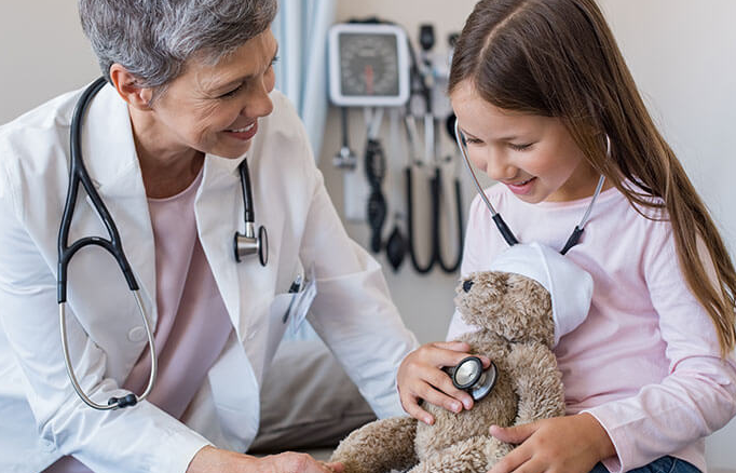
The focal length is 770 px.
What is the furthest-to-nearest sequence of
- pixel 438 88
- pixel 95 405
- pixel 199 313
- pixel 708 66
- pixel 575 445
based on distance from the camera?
1. pixel 438 88
2. pixel 708 66
3. pixel 199 313
4. pixel 95 405
5. pixel 575 445

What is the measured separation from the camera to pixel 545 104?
3.21 ft

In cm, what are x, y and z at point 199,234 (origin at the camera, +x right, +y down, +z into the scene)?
(-28, 0, 126)

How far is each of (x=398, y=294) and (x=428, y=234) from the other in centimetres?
20

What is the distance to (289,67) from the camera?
213 cm

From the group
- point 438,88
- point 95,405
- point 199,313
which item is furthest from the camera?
point 438,88

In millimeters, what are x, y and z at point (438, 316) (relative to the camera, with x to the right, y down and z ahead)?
(220, 250, 2405)

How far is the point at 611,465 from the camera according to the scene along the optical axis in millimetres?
961

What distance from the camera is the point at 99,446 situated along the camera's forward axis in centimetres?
116

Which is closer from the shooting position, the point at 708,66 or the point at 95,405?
the point at 95,405

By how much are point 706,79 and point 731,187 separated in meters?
0.27

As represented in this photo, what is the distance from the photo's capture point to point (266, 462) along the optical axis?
1053 millimetres

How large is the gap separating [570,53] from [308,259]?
0.65m

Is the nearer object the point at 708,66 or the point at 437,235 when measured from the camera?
the point at 708,66

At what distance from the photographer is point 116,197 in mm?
1200

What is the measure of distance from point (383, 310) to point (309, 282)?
146 mm

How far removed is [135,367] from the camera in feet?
4.31

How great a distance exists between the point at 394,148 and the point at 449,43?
362mm

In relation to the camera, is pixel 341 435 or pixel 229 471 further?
pixel 341 435

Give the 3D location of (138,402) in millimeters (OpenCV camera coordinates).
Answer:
(-346, 250, 1166)

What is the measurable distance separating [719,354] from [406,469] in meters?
0.45

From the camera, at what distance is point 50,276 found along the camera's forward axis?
1.16 metres

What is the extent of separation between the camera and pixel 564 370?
106 cm
